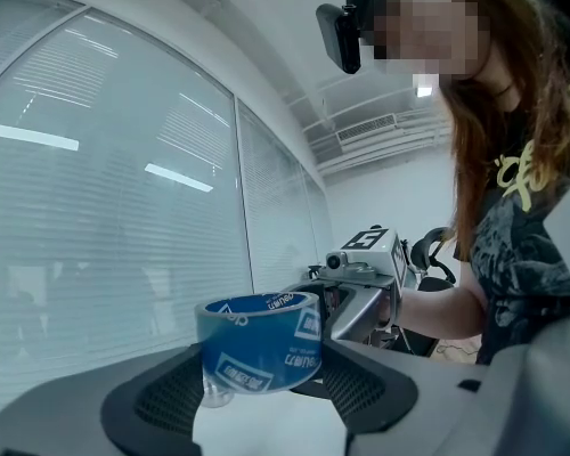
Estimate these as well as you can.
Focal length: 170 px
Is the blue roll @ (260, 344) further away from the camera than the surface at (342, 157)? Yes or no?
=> No
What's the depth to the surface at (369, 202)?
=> 2.78m
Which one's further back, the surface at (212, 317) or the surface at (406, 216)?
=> The surface at (406, 216)
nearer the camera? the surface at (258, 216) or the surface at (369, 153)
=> The surface at (258, 216)
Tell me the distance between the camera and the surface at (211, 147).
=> 0.74m
